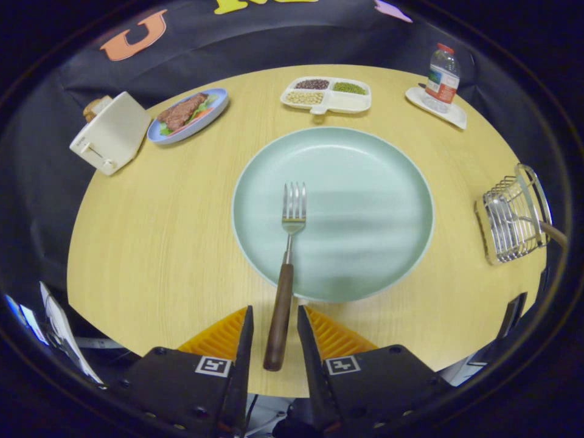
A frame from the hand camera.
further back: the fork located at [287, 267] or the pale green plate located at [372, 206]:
The pale green plate.
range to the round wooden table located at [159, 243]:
22 cm.
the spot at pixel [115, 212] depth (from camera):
27 cm.
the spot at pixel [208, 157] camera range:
27 cm.
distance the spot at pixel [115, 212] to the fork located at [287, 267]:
37 cm.
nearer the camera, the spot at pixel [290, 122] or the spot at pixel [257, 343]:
The spot at pixel [257, 343].
